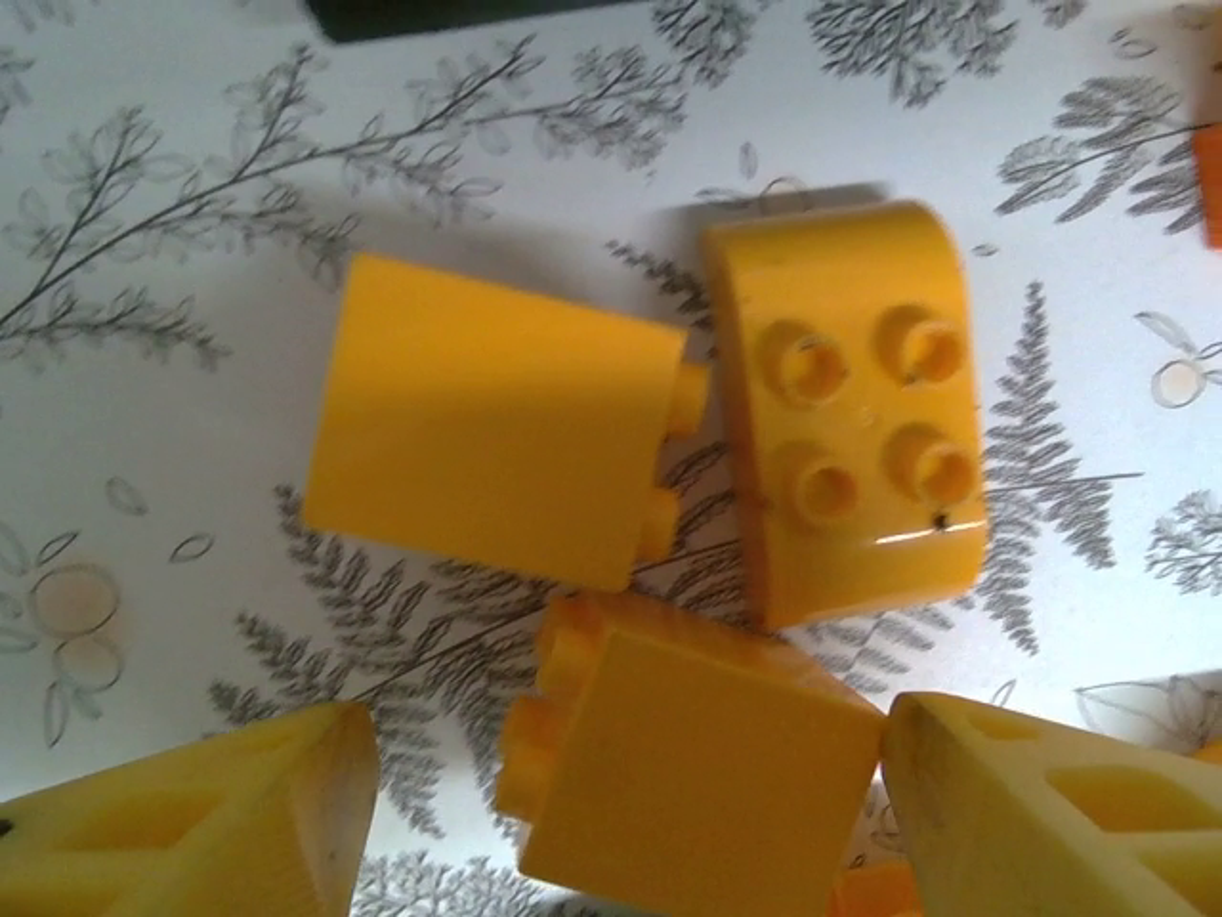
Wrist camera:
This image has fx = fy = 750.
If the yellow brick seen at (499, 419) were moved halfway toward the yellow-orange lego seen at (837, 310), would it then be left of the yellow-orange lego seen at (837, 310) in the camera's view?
Yes.
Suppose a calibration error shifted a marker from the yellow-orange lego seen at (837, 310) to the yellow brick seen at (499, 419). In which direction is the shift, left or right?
Left.
